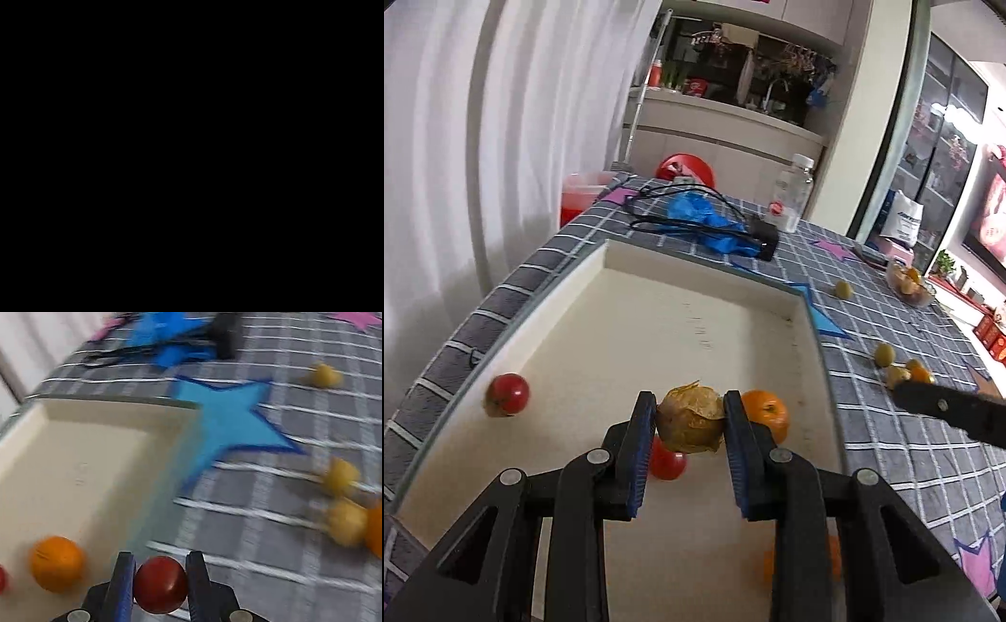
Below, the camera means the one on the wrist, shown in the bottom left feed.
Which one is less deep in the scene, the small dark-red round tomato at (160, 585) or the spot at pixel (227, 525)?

The small dark-red round tomato at (160, 585)

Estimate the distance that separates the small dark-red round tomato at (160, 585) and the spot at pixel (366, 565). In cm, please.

About 13.6 cm

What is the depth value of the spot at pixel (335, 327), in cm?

About 36.8 cm

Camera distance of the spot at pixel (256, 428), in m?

About 0.252 m

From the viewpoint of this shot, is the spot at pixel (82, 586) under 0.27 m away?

Yes

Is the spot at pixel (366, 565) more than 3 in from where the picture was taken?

Yes

